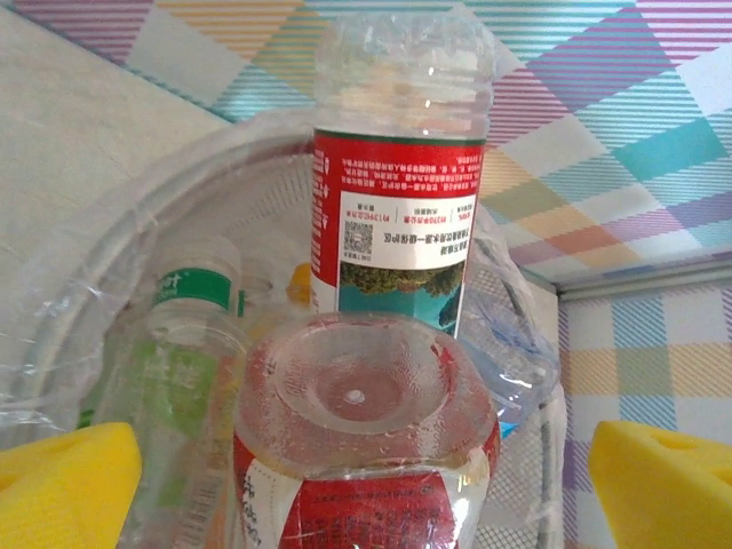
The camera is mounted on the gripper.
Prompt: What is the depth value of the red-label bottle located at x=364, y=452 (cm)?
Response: 10 centimeters

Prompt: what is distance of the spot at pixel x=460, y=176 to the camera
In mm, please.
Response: 148 millimeters

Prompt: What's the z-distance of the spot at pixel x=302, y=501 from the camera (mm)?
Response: 94 millimeters

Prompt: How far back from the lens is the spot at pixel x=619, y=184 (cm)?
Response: 55 centimeters

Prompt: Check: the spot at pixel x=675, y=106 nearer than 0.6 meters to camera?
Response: Yes

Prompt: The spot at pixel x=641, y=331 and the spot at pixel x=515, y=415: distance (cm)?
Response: 74 centimeters

